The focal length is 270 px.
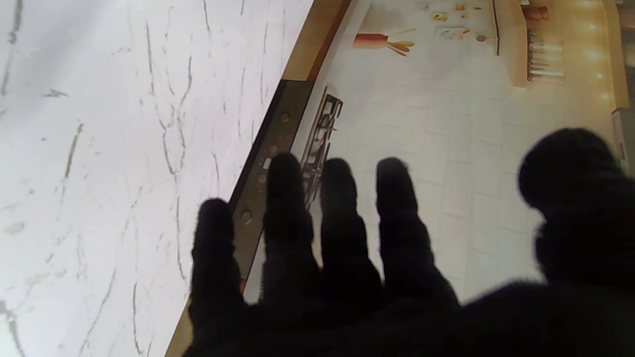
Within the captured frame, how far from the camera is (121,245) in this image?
26.7cm

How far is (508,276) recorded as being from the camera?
53.0cm

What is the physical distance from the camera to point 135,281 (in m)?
0.298

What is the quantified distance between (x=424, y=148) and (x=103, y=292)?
0.633 meters

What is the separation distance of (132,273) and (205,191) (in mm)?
155

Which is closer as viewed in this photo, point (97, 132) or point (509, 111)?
point (97, 132)

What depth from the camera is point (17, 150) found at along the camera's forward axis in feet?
0.528

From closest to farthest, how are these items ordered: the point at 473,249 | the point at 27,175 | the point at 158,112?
the point at 27,175, the point at 158,112, the point at 473,249

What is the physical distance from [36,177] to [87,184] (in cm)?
3.9

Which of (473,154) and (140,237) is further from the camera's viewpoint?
(473,154)

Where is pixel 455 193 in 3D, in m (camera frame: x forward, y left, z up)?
(0.598, -0.325, -0.035)

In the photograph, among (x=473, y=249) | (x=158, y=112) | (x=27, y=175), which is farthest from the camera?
(x=473, y=249)

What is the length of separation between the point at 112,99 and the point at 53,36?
6.0cm

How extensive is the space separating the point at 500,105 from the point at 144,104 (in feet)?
2.450

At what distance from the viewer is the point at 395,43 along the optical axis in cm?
74.8

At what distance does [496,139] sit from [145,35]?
0.705 metres

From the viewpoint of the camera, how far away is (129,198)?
26.4cm

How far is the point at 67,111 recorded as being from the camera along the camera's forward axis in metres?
0.187

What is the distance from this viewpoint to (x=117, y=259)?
10.43 inches

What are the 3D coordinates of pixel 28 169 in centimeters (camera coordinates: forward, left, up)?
(17.0, 18.0, 0.5)

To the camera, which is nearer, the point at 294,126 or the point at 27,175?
the point at 27,175

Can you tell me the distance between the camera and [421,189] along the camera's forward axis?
600 millimetres

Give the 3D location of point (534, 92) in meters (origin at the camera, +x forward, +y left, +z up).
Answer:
(0.651, -0.551, 0.207)
